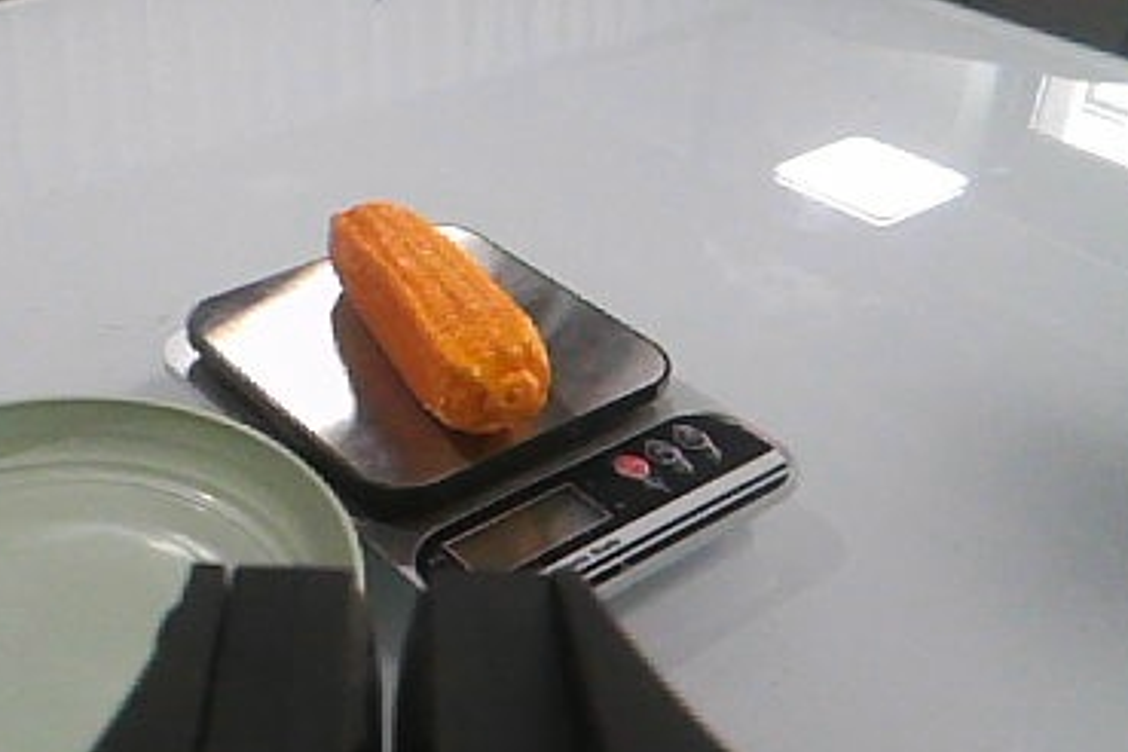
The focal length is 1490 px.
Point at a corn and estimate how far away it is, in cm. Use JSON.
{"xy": [463, 343], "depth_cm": 48.1}
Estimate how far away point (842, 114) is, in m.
0.823
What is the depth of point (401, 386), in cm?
52.2
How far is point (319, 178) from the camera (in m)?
0.746
